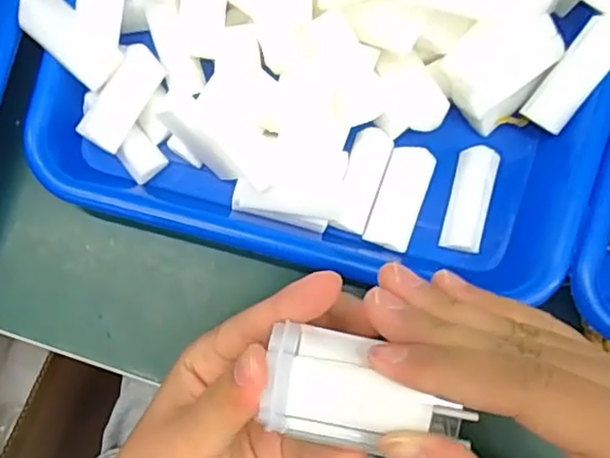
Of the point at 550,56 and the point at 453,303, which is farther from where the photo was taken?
the point at 550,56

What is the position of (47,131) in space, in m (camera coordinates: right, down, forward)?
(-0.118, -0.044, 0.268)

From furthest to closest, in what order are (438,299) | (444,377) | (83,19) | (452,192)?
1. (452,192)
2. (83,19)
3. (438,299)
4. (444,377)

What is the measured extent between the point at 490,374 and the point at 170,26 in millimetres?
199

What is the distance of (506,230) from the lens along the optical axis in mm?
304

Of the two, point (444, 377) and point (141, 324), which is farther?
point (141, 324)

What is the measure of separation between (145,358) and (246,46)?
0.153m

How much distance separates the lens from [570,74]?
0.293 m

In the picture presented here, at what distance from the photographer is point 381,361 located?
0.608ft

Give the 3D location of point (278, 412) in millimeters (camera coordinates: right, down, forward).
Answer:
(-9, 59, 187)

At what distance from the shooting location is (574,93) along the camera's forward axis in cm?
29.2

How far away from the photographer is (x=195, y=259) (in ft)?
0.955

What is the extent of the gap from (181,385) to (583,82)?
216 millimetres

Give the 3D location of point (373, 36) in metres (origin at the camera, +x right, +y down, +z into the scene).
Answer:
(0.025, -0.076, 0.268)

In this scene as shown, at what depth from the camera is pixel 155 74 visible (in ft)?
0.917

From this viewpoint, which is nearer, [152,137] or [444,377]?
[444,377]

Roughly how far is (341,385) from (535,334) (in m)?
0.065

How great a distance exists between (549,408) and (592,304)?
0.126 meters

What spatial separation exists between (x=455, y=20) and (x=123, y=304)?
0.637ft

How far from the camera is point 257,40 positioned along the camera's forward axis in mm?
272

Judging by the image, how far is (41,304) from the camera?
0.290 metres

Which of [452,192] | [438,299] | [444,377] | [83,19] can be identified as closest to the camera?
[444,377]

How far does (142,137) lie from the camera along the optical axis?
0.283 meters
